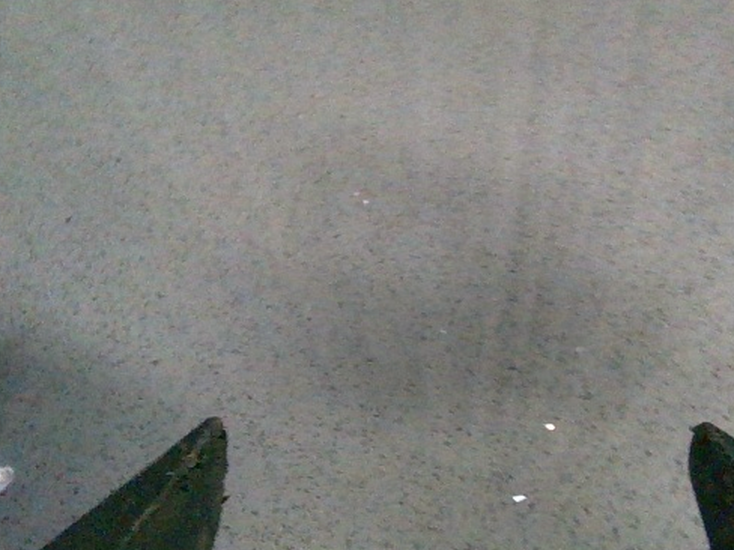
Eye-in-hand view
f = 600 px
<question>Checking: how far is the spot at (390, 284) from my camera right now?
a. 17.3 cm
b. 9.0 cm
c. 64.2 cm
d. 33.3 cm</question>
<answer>d. 33.3 cm</answer>
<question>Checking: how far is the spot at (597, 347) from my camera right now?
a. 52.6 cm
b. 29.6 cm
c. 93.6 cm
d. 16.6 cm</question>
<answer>b. 29.6 cm</answer>
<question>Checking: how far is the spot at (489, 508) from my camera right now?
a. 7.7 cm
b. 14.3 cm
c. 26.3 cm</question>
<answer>c. 26.3 cm</answer>
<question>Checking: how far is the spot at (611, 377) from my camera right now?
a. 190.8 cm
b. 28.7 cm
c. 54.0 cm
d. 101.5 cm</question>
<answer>b. 28.7 cm</answer>
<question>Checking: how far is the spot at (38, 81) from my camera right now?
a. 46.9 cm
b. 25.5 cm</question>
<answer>a. 46.9 cm</answer>
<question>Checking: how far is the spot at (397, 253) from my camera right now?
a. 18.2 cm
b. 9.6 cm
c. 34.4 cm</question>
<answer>c. 34.4 cm</answer>
